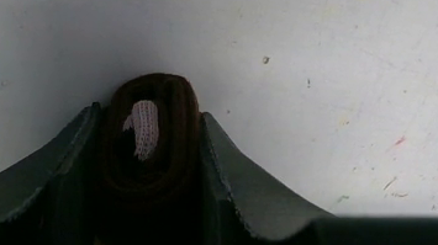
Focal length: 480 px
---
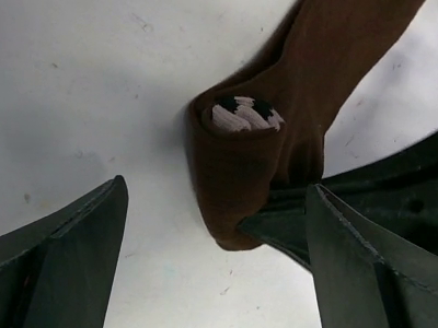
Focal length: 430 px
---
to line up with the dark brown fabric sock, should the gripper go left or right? right
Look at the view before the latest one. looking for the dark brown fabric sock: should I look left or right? left
